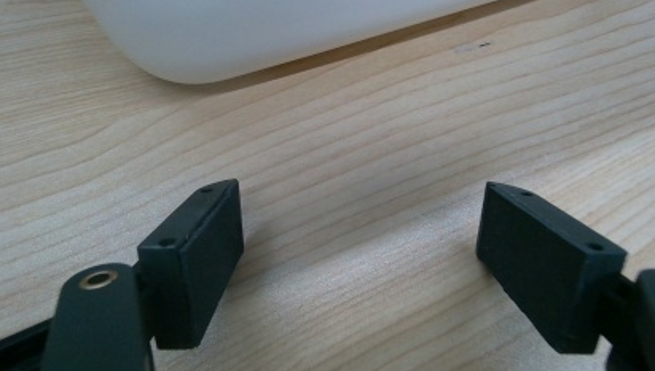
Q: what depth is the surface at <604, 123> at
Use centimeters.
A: Approximately 12.9 cm.
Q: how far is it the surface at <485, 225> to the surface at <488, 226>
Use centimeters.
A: Close to 0.4 cm.
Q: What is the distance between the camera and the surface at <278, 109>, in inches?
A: Roughly 5.3 in from the viewpoint.
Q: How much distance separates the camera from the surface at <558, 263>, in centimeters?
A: Close to 6.3 cm.
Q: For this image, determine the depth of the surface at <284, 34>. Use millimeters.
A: Approximately 120 mm.
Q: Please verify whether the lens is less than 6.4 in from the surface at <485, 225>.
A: Yes.
